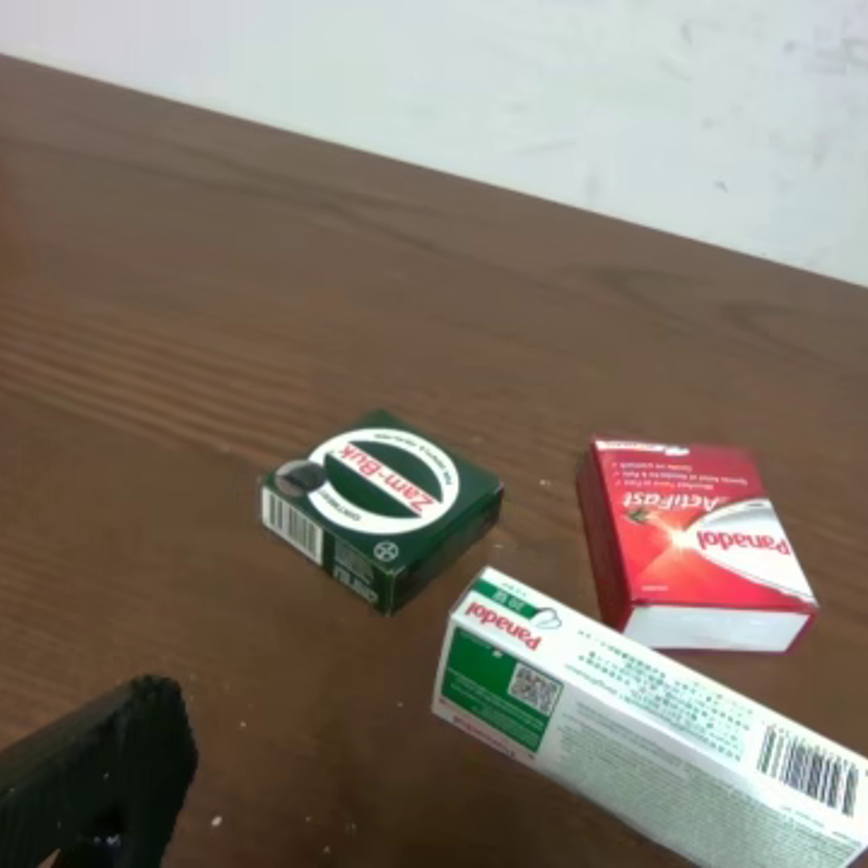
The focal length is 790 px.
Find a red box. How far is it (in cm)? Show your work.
Location: (695, 567)
Opposite edges: (590, 542), (792, 548)
Span in pixels = sqrt((792 - 590)**2 + (548 - 542)**2) = 202 px
Real span ~ 7.7 cm
Depth = focal length * real span / span in pixels = 790 * 7.7 / 202 = 30.1 cm
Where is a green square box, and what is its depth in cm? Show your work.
Location: (379, 505)
Opposite edges: (313, 452), (455, 556)
Span in pixels = sqrt((455 - 313)**2 + (556 - 452)**2) = 176 px
Real span ~ 6.5 cm
Depth = focal length * real span / span in pixels = 790 * 6.5 / 176 = 29.2 cm
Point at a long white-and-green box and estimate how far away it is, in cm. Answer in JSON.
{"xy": [712, 772], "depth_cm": 20.0}
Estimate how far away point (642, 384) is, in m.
0.42
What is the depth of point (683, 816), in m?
0.21
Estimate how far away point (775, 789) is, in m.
0.20
